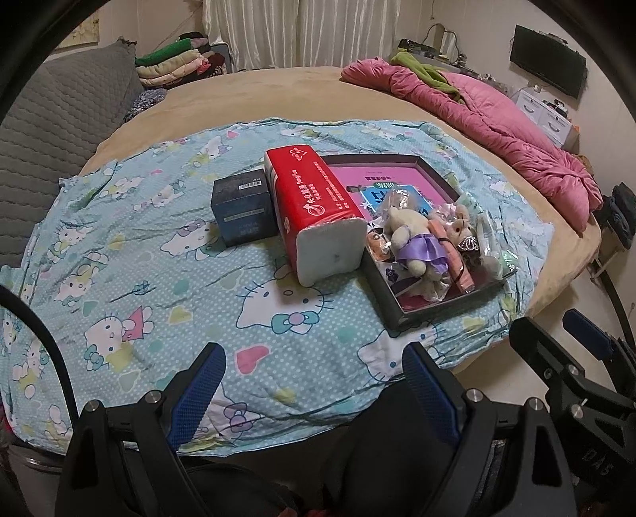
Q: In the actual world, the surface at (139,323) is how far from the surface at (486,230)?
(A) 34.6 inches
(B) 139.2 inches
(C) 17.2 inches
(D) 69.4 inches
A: (C)
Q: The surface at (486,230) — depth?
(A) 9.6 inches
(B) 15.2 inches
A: (A)
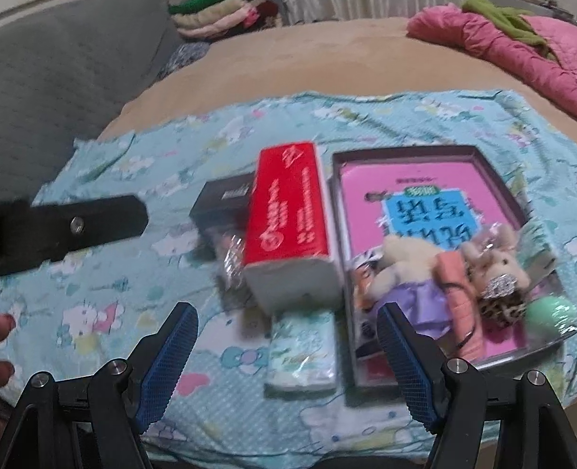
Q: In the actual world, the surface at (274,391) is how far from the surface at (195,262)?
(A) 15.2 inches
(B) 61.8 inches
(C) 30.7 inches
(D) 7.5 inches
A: (D)
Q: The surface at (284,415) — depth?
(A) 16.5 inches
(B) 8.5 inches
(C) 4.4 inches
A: (B)
